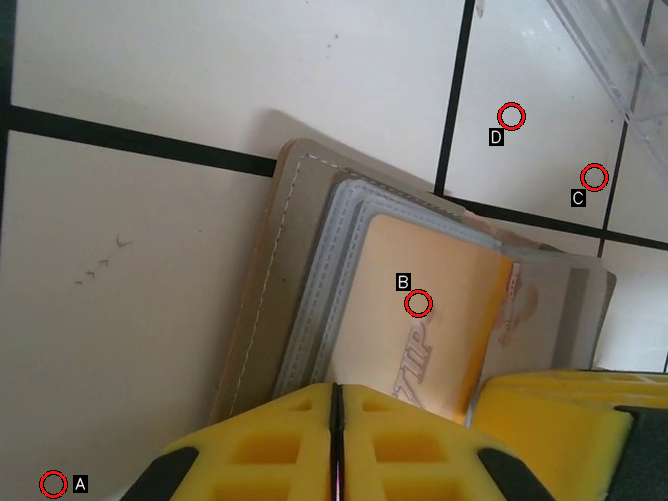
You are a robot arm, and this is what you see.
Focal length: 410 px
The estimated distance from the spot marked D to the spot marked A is 15 cm.
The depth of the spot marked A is 8 cm.
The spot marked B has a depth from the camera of 10 cm.
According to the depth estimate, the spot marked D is 13 cm from the camera.
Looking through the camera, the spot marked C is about 16 cm away.
